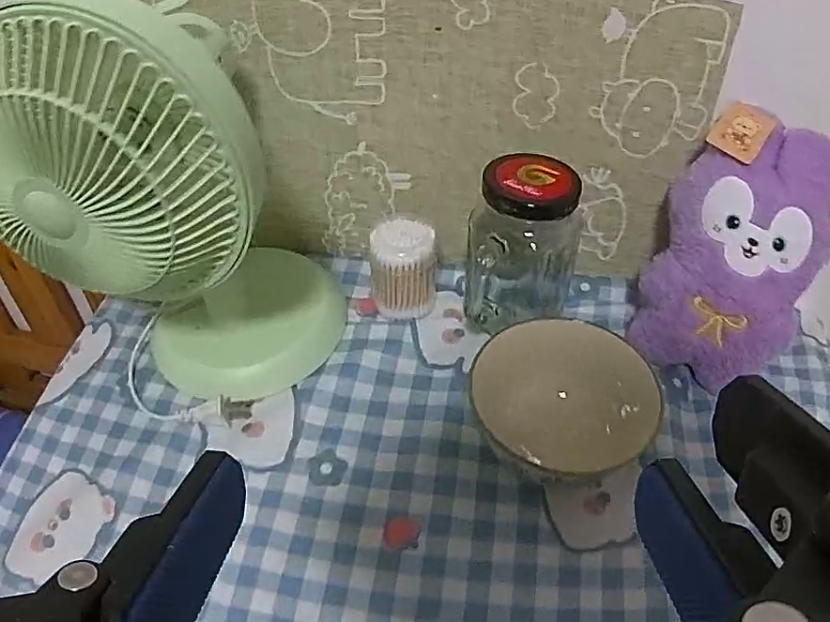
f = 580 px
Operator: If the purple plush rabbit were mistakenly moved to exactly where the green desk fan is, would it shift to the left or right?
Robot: left
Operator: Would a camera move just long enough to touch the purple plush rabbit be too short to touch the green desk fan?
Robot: no
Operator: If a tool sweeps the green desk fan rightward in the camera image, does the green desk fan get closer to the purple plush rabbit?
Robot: yes
